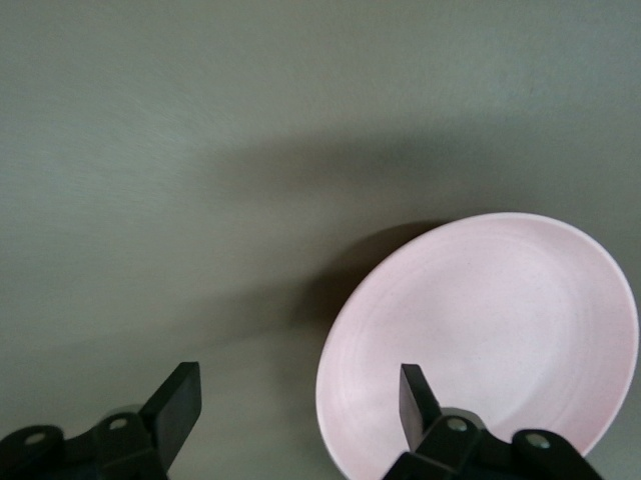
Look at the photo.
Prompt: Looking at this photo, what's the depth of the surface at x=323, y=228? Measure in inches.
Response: around 8.8 in

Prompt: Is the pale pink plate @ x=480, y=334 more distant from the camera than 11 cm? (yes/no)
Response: yes

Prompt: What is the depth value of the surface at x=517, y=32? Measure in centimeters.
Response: around 21.3 cm

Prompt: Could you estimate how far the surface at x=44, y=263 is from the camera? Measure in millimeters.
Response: around 206 mm

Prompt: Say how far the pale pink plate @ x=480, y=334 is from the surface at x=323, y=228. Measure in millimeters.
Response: around 122 mm

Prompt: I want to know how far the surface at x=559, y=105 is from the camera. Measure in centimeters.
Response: around 22.5 cm

